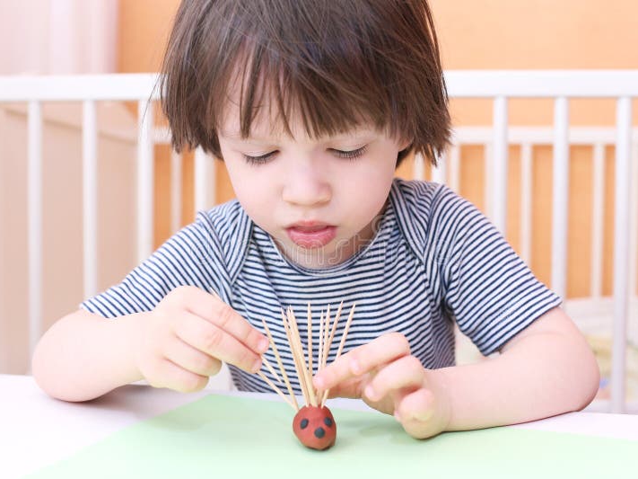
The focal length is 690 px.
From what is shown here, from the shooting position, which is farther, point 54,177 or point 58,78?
point 54,177

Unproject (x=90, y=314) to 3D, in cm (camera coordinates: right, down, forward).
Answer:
(-20, 7, 61)

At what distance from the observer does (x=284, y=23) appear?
1.63 ft

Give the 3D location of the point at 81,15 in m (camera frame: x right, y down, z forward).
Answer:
(-0.51, -0.48, 1.48)

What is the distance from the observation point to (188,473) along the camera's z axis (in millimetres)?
380

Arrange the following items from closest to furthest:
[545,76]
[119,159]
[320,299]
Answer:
[320,299]
[545,76]
[119,159]

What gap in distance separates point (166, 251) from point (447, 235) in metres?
0.28

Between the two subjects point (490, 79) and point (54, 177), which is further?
point (54, 177)

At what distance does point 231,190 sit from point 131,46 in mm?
447

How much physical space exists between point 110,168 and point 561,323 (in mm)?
1288

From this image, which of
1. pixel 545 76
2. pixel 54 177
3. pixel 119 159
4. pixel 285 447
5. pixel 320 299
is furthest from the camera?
pixel 119 159

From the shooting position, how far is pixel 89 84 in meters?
0.98

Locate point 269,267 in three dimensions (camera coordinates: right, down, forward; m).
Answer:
(-0.05, 0.03, 0.70)

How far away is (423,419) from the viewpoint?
42 cm

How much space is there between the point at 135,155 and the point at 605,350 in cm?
121

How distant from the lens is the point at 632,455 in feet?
1.33

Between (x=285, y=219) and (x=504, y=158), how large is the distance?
0.51 m

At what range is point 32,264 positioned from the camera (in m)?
1.02

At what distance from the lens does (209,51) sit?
0.53m

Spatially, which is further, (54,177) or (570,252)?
(570,252)

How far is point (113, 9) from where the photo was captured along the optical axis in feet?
5.27

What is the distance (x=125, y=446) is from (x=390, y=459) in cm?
16

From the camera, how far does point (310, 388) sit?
43 cm
